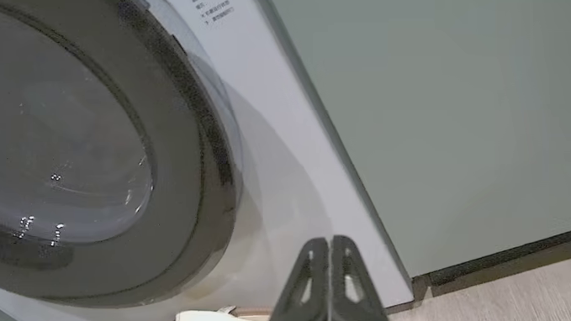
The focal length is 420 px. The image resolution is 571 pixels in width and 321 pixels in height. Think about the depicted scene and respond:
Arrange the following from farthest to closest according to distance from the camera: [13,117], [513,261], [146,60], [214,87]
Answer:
[513,261] → [13,117] → [214,87] → [146,60]

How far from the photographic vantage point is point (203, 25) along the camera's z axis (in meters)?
0.383

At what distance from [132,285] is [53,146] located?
7.70 inches

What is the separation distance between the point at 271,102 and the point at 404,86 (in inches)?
5.22

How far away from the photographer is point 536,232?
19.67 inches

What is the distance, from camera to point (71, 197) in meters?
0.554

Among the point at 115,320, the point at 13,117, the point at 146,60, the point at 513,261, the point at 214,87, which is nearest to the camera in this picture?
the point at 146,60

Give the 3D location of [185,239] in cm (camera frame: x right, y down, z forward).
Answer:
(-11.6, 9.2, 48.5)

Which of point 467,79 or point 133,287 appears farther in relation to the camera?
point 133,287

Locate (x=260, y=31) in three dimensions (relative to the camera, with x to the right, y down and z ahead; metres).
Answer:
(-0.022, -0.115, 0.383)

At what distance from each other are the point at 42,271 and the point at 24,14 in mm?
332

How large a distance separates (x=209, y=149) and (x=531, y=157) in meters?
0.347

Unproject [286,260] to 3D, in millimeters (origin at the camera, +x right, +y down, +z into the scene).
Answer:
(0, 138, 557)

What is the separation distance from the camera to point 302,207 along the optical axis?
0.498 meters

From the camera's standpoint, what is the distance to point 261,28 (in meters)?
0.381

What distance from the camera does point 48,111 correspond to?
48.9 cm

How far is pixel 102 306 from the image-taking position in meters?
0.577

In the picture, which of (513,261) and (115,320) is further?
(115,320)

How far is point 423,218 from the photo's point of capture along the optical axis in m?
0.495

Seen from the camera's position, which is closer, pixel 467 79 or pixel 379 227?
pixel 467 79

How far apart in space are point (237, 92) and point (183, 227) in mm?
169

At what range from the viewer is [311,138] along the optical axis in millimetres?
441

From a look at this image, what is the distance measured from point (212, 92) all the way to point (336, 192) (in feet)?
0.580
